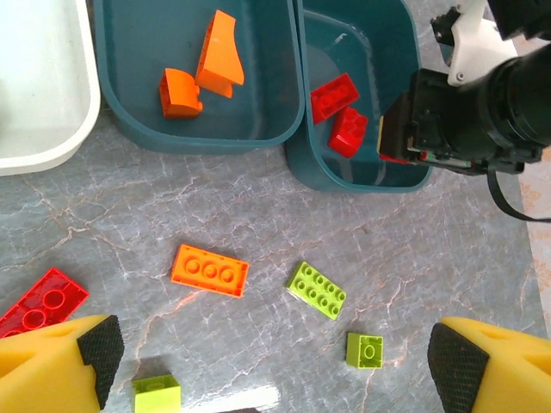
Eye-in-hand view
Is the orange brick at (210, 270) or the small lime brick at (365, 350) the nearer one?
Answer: The orange brick.
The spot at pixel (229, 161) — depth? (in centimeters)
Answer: 33.0 centimeters.
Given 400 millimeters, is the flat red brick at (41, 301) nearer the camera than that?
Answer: Yes.
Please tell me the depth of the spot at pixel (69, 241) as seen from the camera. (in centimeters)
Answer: 25.8 centimeters.
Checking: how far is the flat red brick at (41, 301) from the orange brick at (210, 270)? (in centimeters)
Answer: 12.4 centimeters.
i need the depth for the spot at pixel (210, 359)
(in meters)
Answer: 0.293 meters.
